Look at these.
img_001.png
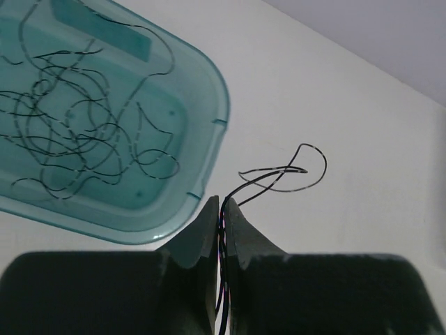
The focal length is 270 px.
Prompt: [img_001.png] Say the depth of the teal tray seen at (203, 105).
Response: 14.9 inches

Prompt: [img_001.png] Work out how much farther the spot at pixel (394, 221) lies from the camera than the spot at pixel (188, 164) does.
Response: 6.7 inches

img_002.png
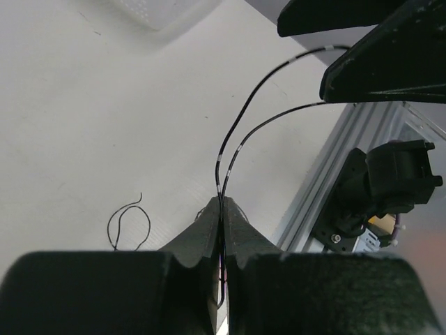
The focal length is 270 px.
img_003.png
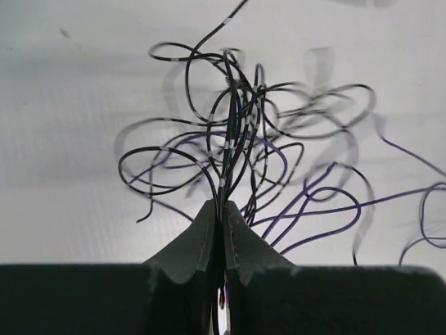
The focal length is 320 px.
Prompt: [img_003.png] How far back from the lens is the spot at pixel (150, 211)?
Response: 9.3 inches

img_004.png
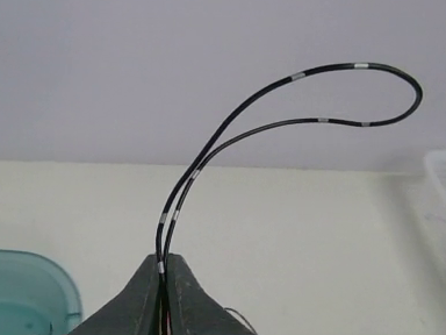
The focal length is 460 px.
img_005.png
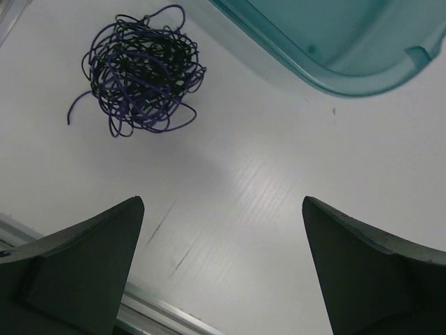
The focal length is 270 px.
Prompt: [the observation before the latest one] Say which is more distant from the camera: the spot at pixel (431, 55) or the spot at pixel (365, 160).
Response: The spot at pixel (365, 160)

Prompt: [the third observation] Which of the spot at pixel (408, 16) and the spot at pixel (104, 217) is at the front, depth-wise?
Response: The spot at pixel (104, 217)

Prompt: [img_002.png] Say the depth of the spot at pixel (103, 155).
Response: 14.6 inches

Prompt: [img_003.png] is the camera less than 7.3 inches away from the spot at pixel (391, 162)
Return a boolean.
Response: False

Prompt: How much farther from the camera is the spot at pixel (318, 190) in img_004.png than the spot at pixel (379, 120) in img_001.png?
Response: 9.6 inches

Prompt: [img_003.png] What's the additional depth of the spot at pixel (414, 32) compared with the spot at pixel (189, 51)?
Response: 2.1 inches

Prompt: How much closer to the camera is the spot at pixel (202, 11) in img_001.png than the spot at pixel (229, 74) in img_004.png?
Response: 6.6 inches

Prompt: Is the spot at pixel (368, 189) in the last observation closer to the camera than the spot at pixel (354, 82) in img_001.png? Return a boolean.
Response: True

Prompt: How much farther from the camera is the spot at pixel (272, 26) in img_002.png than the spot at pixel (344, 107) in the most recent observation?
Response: 10.6 inches

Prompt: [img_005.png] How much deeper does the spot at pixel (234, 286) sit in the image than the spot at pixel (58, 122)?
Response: 1.7 inches

